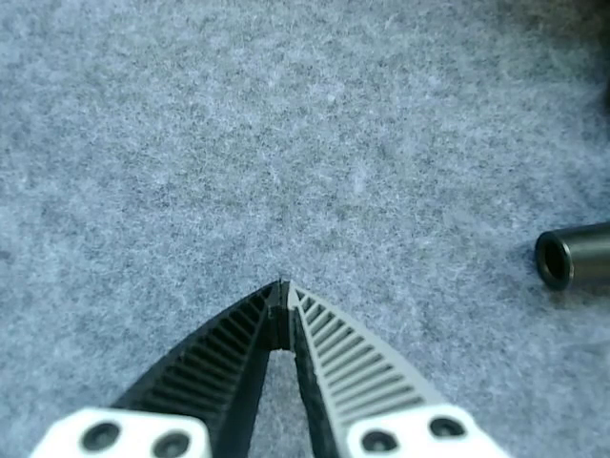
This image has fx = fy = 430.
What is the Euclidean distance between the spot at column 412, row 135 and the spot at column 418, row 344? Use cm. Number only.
6.0
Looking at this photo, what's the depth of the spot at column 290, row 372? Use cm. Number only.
12.9
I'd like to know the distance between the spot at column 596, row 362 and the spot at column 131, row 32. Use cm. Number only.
16.5
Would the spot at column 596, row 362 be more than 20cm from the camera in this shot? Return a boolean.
false
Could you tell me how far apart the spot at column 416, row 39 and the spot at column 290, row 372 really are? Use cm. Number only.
10.4
